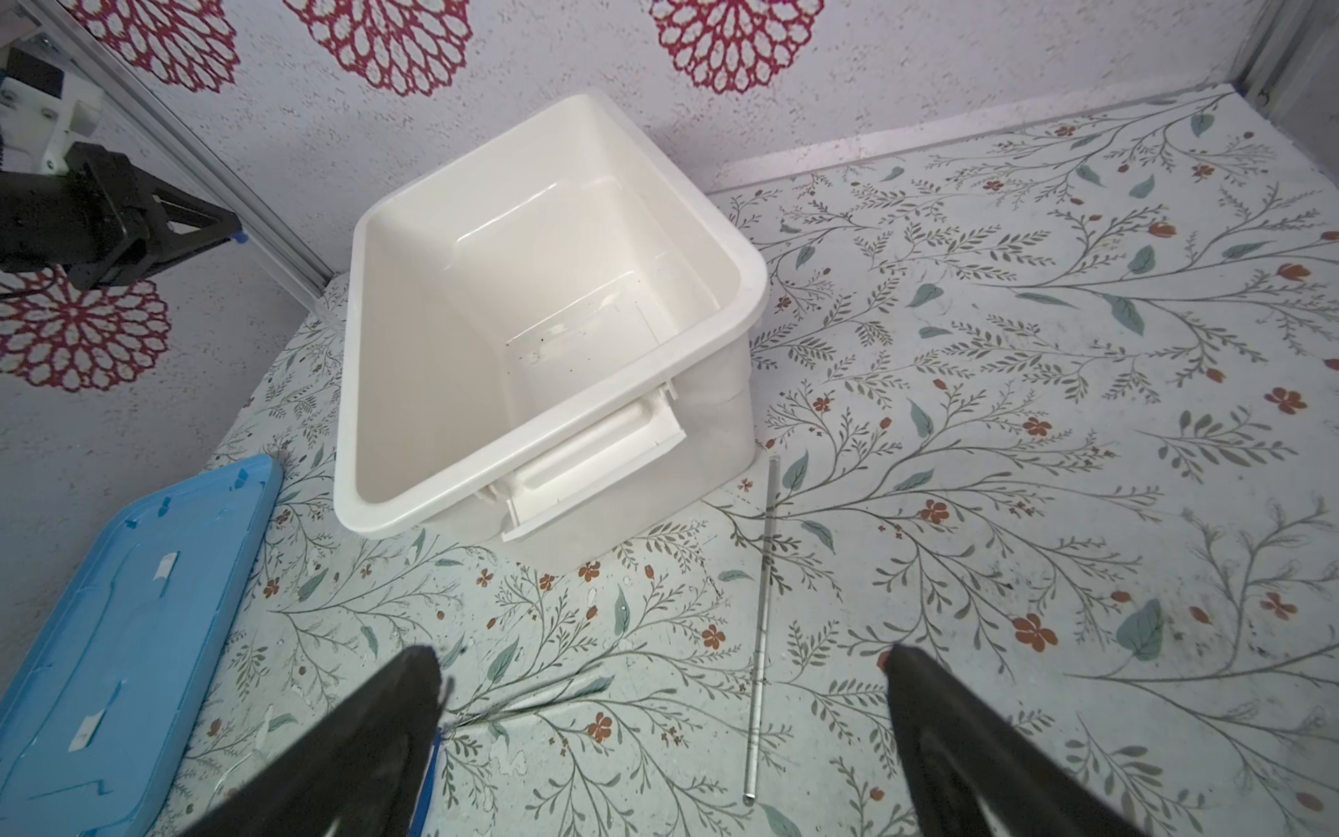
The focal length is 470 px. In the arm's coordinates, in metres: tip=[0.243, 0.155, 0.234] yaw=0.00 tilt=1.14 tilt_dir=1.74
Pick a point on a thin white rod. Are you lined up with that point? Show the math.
Thin white rod: at (761, 623)
Where the gripper would land, going straight down: (796, 743)
Error right in the picture ≈ -0.012 m
Error up in the picture ≈ 0.060 m
Picture right, in the arm's axes = (cos(yaw), sin(yaw)) = (cos(0.00), sin(0.00)) = (1.000, 0.000)
Picture up, in the arm's axes = (-sin(yaw), cos(yaw)) = (0.000, 1.000)
Move = error right · picture right + error up · picture up = -0.012 · (1.000, 0.000) + 0.060 · (0.000, 1.000) = (-0.012, 0.060) m
Target = tip + move = (0.243, 0.155) + (-0.012, 0.060) = (0.231, 0.215) m
Length of the move = √((-0.012)² + 0.060²) = 0.061 m
Lined up (within 0.02 m)? 0.061 ≥ 0.02, so no
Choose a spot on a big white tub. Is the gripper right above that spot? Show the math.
Big white tub: at (551, 499)
Where the gripper would land, going straight down: (796, 743)
Error right in the picture ≈ -0.086 m
Error up in the picture ≈ 0.089 m
Picture right, in the arm's axes = (cos(yaw), sin(yaw)) = (cos(0.00), sin(0.00)) = (1.000, 0.000)
Picture up, in the arm's axes = (-sin(yaw), cos(yaw)) = (0.000, 1.000)
Move = error right · picture right + error up · picture up = -0.086 · (1.000, 0.000) + 0.089 · (0.000, 1.000) = (-0.086, 0.089) m
Target = tip + move = (0.243, 0.155) + (-0.086, 0.089) = (0.157, 0.244) m
Length of the move = √((-0.086)² + 0.089²) = 0.124 m
Lined up (within 0.02 m)? 0.124 ≥ 0.02, so no
